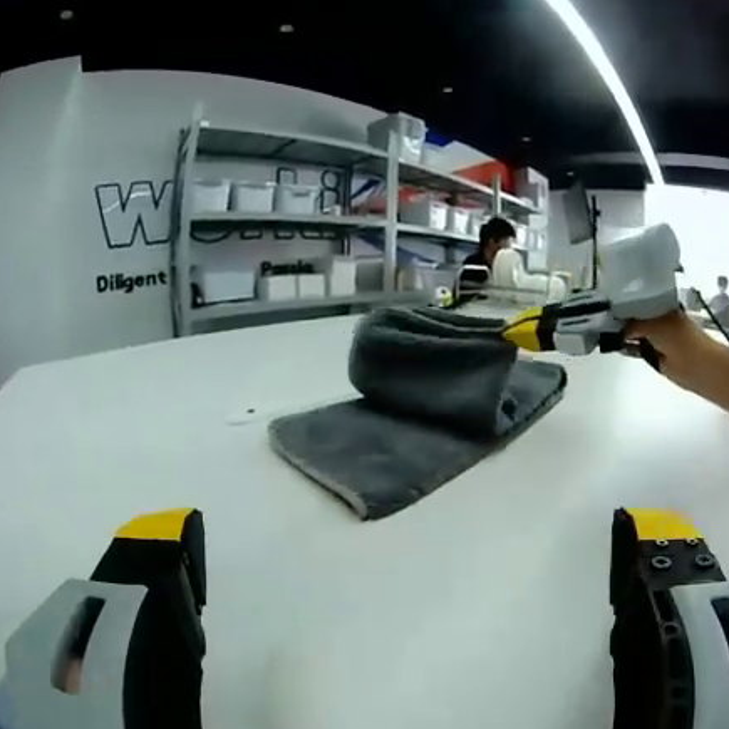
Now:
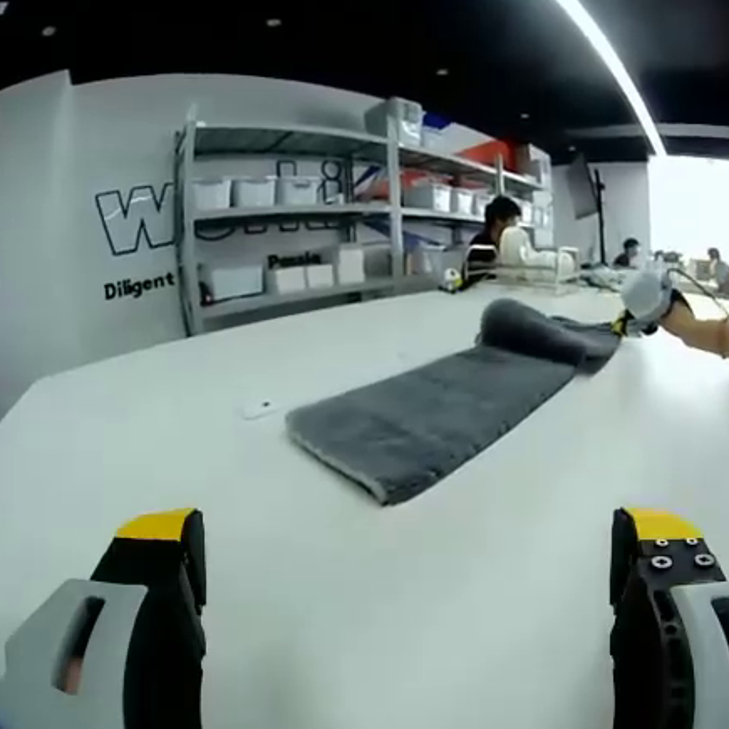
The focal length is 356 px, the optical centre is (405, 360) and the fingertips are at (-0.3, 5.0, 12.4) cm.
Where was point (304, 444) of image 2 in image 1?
[285, 455]
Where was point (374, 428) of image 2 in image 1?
[357, 443]
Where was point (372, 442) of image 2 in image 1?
[355, 457]
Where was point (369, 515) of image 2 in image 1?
[350, 529]
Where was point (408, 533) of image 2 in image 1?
[391, 548]
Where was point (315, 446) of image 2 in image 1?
[297, 457]
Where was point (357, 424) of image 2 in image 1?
[341, 438]
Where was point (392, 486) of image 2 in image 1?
[374, 502]
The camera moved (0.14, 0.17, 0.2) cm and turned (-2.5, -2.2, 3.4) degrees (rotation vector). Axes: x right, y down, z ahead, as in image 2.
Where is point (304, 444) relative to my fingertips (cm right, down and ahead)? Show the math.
Match in image 1: (285, 455)
Lens distortion: small
Corrected for the turn = (285, 455) rotated by (2.5, 2.2, -3.4) degrees = (306, 444)
Disparity in x = 306 − 304 = 2 px, too small to triangulate
Depth ≈ 29.6 cm
Right of the camera ≈ -8.8 cm
Down from the camera ≈ 7.4 cm
From the fingertips = (right, down, depth) − fingertips = (-8.8, 7.4, 29.6) − (-0.3, 5.0, 12.4) = (-8.5, 2.4, 17.2) cm
Between the fingers? no
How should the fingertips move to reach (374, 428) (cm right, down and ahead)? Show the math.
Match in image 1: (357, 443)
Lens distortion: small
Corrected for the turn = (357, 443) rotated by (2.5, 2.2, -3.4) degrees = (376, 429)
Disparity in x = 376 − 374 = 2 px, too small to triangulate
Depth ≈ 31.7 cm
Right of the camera = (x − centre x) × depth / focal length = (374 − 405) × 31.7 / 356 = -2.8 cm
Down from the camera = (y − centre y) × depth / focal length = (428 − 360) × 31.7 / 356 = 6.1 cm
From the fingertips = (right, down, depth) − fingertips = (-2.8, 6.1, 31.7) − (-0.3, 5.0, 12.4) = (-2.5, 1.1, 19.3) cm
Between the fingers? no
